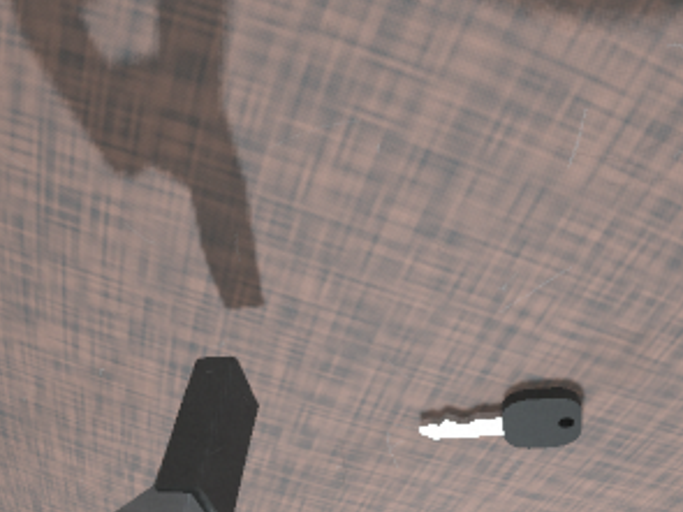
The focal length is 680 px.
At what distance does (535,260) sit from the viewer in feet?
0.41

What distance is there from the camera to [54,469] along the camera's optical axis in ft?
0.65

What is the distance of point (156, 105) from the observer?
4.57 inches

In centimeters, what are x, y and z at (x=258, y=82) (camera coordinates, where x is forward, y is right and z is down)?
(11.1, -1.4, -2.9)

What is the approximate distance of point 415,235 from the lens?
0.411 feet

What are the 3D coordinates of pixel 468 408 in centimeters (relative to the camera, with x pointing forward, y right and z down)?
(15.4, 2.9, 3.6)

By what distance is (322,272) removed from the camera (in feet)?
0.44

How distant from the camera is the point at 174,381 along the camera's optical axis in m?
0.16

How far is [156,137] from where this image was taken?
120mm

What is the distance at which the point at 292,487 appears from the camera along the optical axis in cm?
18.4

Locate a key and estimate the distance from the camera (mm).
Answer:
[519, 420], 149 mm
